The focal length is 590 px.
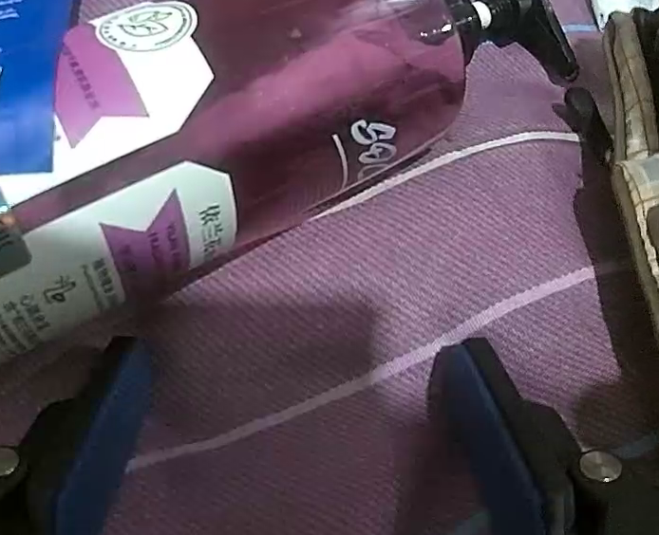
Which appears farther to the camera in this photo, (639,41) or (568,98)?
(568,98)

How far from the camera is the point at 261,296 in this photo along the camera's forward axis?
118mm

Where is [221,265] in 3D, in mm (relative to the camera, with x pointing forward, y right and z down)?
(117, -22, 0)

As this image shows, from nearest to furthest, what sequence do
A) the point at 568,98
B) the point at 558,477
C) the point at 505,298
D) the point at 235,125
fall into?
the point at 558,477, the point at 235,125, the point at 505,298, the point at 568,98

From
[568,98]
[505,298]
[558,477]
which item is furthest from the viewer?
[568,98]

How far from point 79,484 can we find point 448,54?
0.109 m

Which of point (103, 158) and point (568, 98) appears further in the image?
point (568, 98)

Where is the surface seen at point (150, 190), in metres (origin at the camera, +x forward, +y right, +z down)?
(0.092, -0.029, -0.012)

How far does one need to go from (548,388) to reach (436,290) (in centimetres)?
3.3

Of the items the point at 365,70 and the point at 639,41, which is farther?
the point at 639,41

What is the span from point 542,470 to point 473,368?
2.7 centimetres

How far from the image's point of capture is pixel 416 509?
4.10 inches

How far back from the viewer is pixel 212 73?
95 mm

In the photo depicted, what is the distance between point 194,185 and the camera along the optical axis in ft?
0.316

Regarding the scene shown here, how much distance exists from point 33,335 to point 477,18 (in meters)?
0.135

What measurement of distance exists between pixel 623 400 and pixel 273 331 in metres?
0.080

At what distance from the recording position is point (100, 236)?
8.9cm

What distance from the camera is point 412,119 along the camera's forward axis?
12.2 centimetres

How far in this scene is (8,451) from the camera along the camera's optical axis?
0.243 feet

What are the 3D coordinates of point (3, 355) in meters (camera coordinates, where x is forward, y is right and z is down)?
(0.092, -0.057, 0.017)

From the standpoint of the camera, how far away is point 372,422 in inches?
4.30

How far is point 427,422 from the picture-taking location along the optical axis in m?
0.112
